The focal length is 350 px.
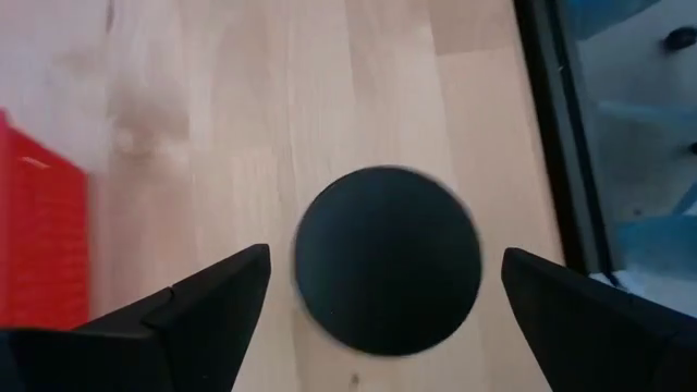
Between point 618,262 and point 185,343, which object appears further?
point 618,262

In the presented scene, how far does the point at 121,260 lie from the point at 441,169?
6.97 inches

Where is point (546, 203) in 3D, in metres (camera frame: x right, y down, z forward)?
(0.103, 0.002, 0.186)

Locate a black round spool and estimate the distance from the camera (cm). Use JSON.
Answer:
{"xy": [388, 259], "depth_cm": 8.5}

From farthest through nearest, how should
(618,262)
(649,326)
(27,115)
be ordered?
(27,115)
(618,262)
(649,326)

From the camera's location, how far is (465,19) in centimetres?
20.0

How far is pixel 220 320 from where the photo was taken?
0.077m

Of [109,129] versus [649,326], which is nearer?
[649,326]

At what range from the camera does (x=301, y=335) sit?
0.179m

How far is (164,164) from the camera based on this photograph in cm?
19.2

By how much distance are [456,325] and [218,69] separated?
185 mm

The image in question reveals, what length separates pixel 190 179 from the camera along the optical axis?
19.1cm

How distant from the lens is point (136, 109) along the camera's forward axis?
7.73 inches

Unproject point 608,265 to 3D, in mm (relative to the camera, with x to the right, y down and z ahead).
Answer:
(130, 33, 177)

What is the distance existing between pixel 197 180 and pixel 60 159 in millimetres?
63

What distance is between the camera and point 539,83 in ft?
0.636

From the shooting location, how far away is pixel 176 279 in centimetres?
18.4

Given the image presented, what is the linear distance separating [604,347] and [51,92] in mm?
272
